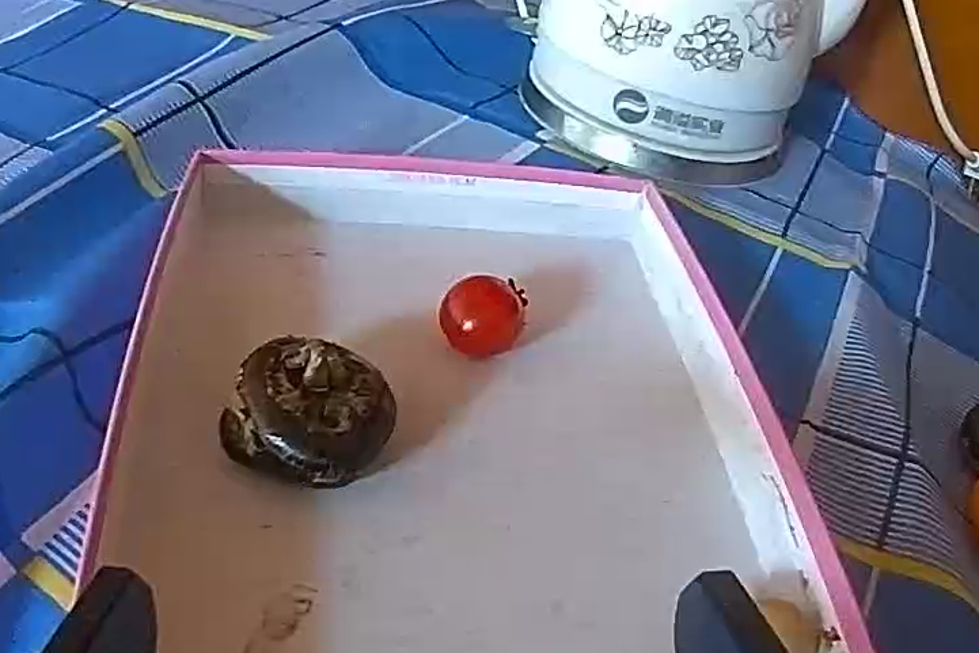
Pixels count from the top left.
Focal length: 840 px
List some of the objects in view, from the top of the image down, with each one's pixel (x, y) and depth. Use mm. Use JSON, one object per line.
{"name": "kettle power base", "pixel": [610, 144], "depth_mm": 404}
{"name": "red cherry tomato", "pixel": [479, 315], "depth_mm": 271}

